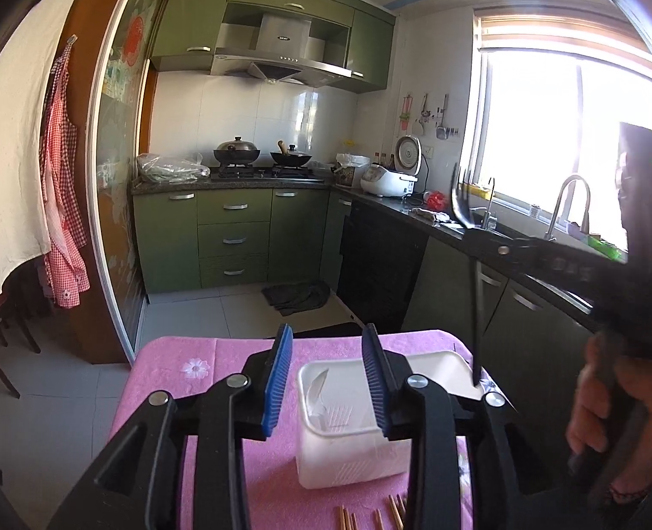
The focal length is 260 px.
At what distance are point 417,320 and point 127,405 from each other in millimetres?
1135

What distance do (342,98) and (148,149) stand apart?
5.501 ft

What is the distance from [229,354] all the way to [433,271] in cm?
89.7

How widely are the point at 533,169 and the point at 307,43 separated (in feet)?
6.40

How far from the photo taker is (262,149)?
1906mm

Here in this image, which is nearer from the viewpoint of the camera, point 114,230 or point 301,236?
point 114,230

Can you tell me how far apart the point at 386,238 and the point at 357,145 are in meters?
1.26

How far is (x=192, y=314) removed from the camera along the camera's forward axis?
4.919 ft

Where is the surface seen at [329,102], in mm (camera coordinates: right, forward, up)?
(29, 1976, 1419)

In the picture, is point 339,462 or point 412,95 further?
point 412,95

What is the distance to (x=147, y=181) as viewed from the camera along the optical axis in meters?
1.25

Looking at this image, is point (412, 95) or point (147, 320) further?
point (412, 95)

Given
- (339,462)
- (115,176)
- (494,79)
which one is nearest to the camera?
(339,462)

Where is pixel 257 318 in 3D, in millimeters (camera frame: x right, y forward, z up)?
(-436, 1596, -334)

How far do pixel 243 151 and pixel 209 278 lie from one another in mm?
855

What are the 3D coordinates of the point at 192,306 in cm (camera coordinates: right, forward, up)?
(-88.9, 156.7, -27.7)

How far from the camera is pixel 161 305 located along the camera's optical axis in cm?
150.7

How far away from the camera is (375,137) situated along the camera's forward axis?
76.85 inches

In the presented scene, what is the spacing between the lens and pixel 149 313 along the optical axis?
1.41m

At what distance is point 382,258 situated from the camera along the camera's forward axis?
1.31 metres

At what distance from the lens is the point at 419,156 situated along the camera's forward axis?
1.42 metres

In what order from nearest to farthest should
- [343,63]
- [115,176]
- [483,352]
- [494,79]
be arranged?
[483,352]
[115,176]
[494,79]
[343,63]

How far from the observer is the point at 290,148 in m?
1.77
